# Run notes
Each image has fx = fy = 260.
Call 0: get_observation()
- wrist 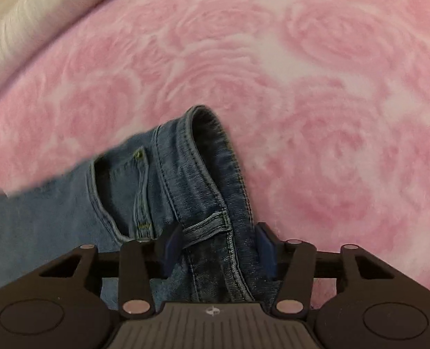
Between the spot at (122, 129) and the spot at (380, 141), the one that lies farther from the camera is the spot at (122, 129).
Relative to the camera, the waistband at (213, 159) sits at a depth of 158 millimetres.
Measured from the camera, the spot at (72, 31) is 415 millimetres away.
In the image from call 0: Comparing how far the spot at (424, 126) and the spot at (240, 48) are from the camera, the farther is the spot at (240, 48).
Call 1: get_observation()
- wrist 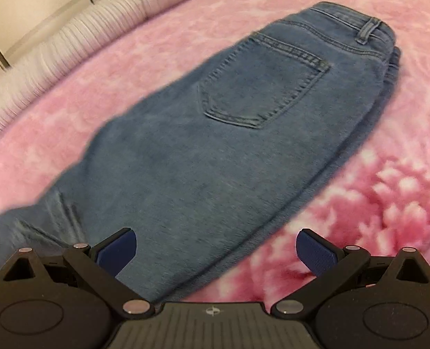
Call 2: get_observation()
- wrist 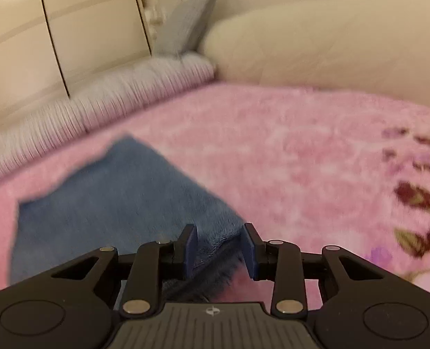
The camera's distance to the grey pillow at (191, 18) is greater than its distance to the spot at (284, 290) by 880 millimetres.
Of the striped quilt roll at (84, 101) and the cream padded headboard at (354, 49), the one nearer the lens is the cream padded headboard.
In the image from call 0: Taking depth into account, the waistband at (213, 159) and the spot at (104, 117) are 158 millimetres apart.
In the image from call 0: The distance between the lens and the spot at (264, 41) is 225 millimetres.
